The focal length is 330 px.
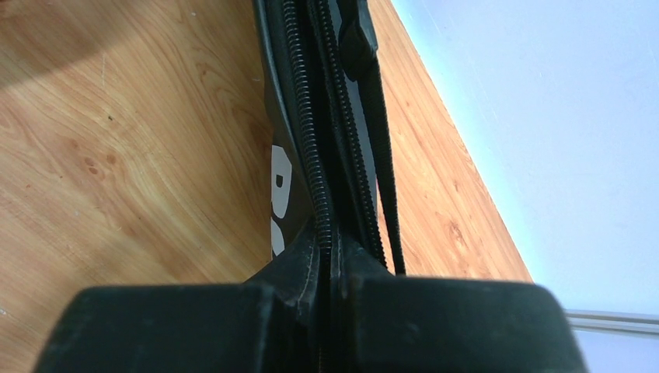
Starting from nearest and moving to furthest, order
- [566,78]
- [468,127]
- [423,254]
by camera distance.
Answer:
[423,254], [566,78], [468,127]

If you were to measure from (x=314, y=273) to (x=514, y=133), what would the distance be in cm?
53.9

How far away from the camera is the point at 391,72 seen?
427 mm

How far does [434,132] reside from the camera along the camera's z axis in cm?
47.9

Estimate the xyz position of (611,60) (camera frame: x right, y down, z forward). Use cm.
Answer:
(35.6, -15.5, 41.1)

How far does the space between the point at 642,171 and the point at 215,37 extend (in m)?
0.584

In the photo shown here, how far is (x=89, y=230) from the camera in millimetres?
177

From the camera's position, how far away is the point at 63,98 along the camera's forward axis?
18.0cm

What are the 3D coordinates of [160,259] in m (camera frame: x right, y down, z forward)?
(-0.099, 0.045, 0.199)

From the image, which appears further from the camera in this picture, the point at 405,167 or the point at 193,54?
the point at 405,167

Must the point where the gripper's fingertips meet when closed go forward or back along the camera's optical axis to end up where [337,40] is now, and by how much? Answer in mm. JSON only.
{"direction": "back", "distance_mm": 41}

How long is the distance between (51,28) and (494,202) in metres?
0.628

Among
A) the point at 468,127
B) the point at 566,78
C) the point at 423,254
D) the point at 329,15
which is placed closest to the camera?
the point at 329,15

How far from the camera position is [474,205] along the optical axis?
1.739 feet

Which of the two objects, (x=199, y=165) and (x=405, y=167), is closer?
(x=199, y=165)

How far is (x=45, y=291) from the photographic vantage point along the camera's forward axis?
161 millimetres

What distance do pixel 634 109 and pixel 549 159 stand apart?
11.9 centimetres

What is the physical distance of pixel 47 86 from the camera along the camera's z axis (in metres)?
0.176

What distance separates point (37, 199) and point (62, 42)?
3.51 inches

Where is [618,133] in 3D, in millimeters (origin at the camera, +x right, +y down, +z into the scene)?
(404, -71, 455)

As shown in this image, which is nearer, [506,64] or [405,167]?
[405,167]

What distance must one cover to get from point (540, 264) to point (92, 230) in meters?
0.741

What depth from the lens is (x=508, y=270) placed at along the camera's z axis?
580 millimetres

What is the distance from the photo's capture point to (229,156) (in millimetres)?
244

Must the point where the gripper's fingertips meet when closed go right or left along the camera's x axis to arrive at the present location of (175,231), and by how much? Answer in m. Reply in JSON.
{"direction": "left", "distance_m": 0.088}

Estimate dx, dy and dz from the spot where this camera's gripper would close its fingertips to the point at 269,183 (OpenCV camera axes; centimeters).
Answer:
(-3.9, -1.9, 11.5)

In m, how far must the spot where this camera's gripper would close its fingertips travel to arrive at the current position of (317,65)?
0.070
